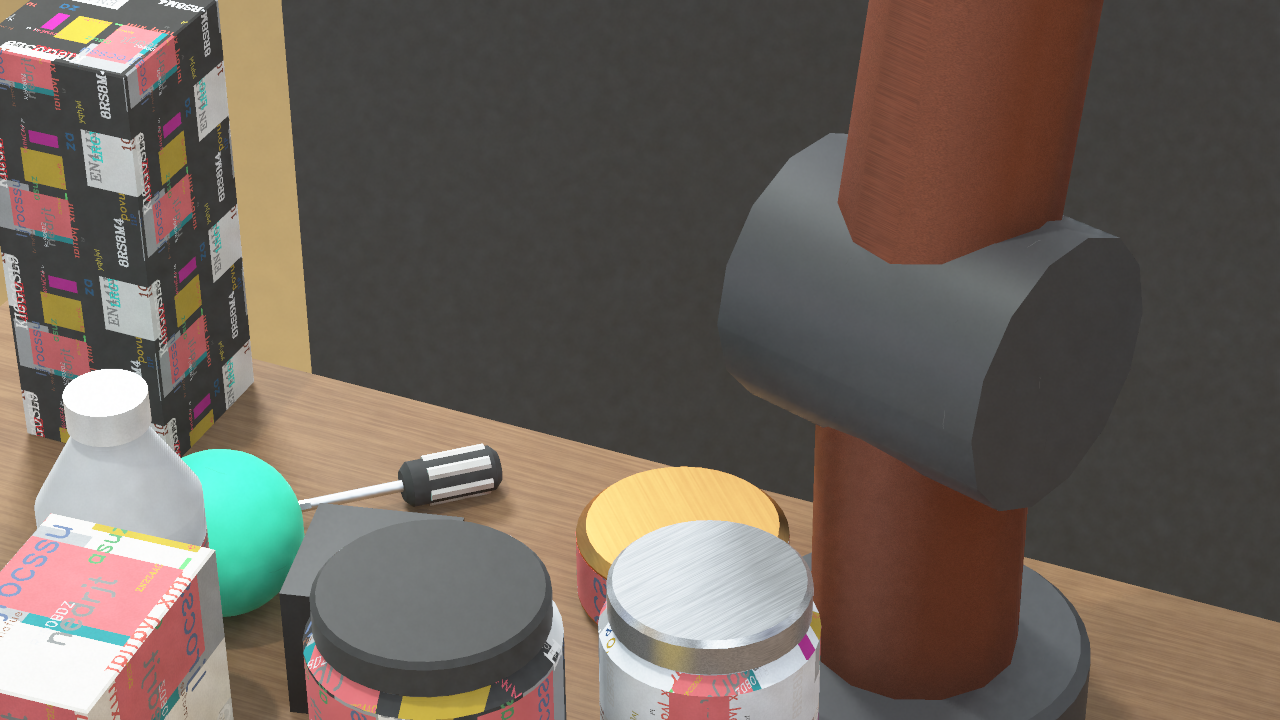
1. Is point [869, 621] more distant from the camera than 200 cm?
no
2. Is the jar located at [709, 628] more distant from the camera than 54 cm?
yes
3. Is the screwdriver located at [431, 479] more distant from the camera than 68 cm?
yes
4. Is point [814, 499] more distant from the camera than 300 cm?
no
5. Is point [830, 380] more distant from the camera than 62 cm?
yes
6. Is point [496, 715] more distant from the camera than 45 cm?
yes
